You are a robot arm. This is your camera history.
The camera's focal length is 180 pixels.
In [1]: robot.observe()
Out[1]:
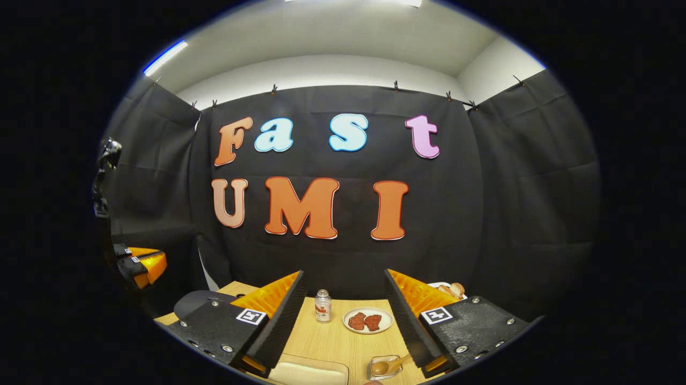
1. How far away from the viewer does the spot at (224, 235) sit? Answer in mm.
761 mm
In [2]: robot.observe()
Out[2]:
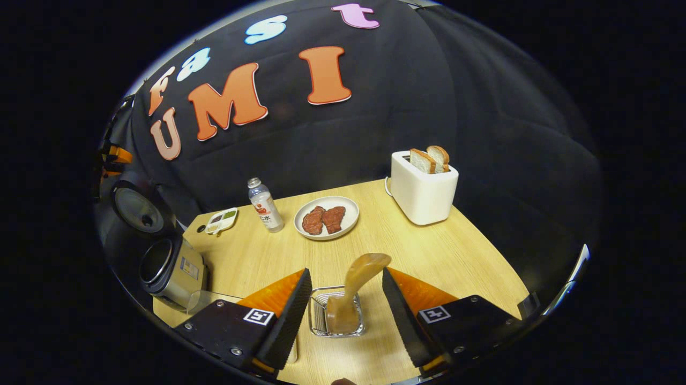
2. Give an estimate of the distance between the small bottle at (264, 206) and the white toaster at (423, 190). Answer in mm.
416 mm
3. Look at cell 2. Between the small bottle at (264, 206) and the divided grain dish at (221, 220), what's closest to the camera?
the small bottle
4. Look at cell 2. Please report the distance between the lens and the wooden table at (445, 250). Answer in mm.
331 mm
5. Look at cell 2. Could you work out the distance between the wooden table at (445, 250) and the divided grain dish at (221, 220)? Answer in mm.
796 mm
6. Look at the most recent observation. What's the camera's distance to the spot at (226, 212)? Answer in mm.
634 mm
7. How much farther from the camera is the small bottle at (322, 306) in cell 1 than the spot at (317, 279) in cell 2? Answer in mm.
147 mm
